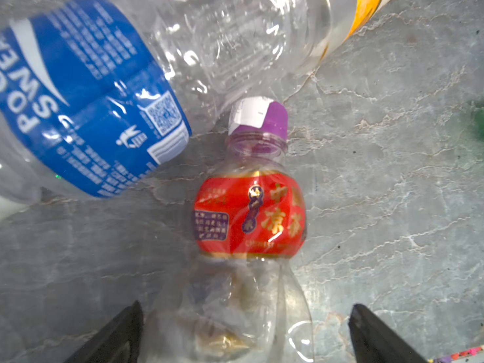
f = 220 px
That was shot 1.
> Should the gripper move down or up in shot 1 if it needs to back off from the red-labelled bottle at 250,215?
down
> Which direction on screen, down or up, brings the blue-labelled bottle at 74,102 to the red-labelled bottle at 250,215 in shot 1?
down
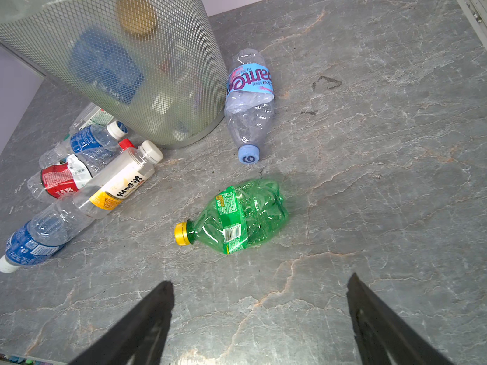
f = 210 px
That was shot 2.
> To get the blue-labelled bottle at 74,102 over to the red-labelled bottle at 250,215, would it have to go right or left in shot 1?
right
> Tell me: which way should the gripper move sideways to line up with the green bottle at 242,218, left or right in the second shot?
left
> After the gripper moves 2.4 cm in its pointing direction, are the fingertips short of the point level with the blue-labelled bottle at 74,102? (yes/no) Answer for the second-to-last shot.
no
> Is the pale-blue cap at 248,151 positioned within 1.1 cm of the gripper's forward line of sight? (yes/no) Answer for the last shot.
no
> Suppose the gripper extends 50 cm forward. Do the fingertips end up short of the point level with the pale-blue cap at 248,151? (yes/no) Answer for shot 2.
no
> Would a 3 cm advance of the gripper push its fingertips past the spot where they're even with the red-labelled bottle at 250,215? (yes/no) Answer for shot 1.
yes
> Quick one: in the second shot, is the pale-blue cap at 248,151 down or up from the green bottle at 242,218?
up
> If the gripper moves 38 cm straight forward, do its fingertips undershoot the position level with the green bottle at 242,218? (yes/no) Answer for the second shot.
no
